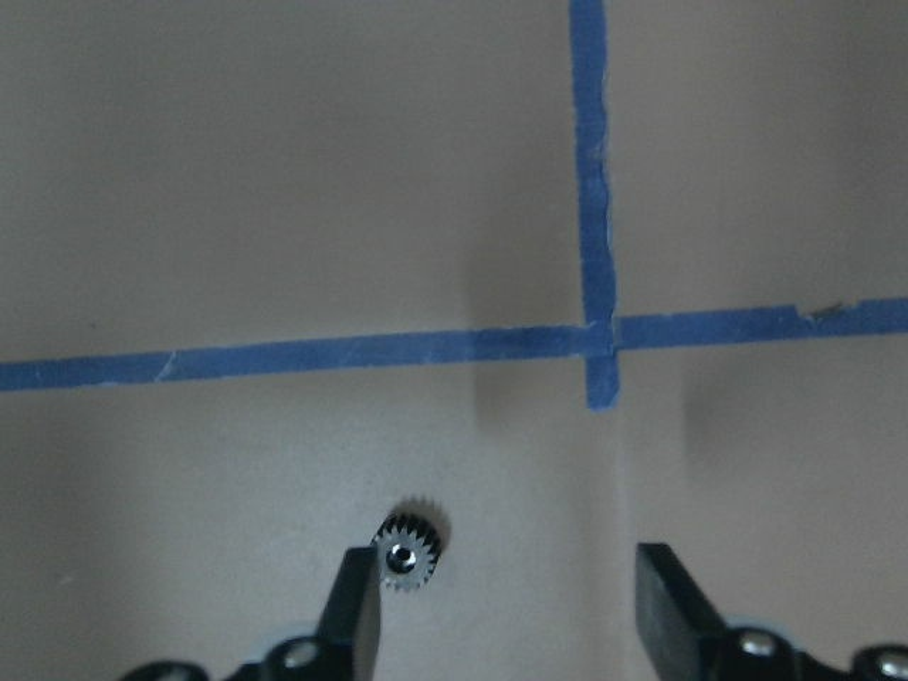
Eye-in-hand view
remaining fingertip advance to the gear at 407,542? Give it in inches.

1.9 in.

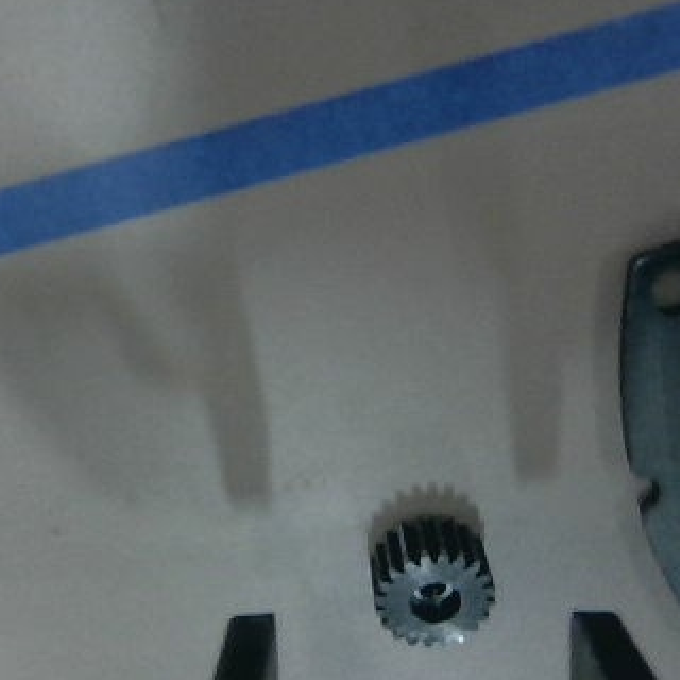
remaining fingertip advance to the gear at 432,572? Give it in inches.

0.6 in.

